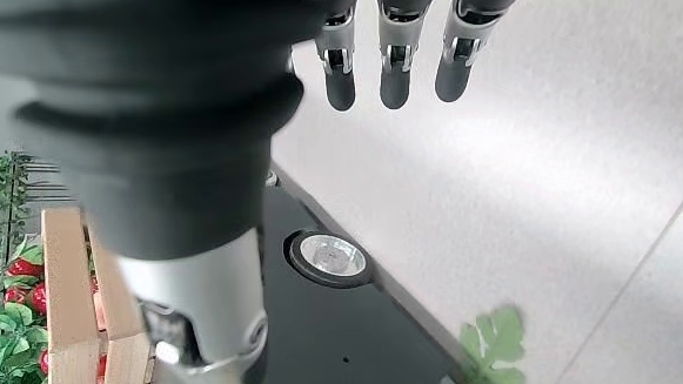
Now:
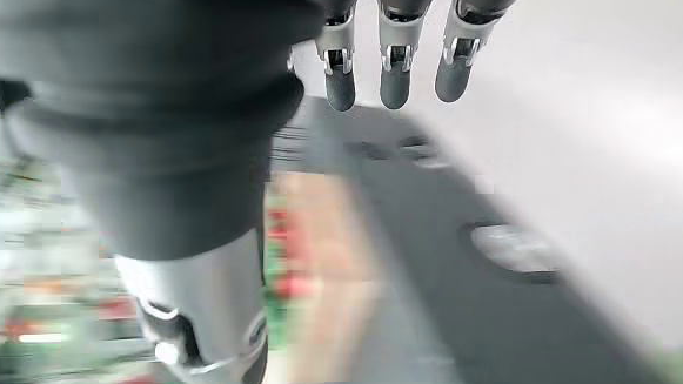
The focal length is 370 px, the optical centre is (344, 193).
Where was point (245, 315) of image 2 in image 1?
on the gripper
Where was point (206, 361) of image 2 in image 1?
on the gripper
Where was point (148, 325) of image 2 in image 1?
on the gripper
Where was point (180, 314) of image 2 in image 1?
on the gripper
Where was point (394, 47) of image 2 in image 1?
on the gripper
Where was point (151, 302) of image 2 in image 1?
on the gripper
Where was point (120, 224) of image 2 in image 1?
on the gripper
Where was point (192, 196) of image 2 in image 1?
on the gripper
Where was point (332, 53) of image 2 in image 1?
on the gripper
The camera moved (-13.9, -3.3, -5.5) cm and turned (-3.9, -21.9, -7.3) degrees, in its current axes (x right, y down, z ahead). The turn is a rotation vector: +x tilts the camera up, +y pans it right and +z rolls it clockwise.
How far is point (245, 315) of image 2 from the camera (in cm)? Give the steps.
Same point in image 1: it moves with the camera, so can't triangulate
Estimated depth ≈ 8.0 cm
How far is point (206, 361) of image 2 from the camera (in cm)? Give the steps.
Same point in image 1: it moves with the camera, so can't triangulate
Estimated depth ≈ 8.1 cm
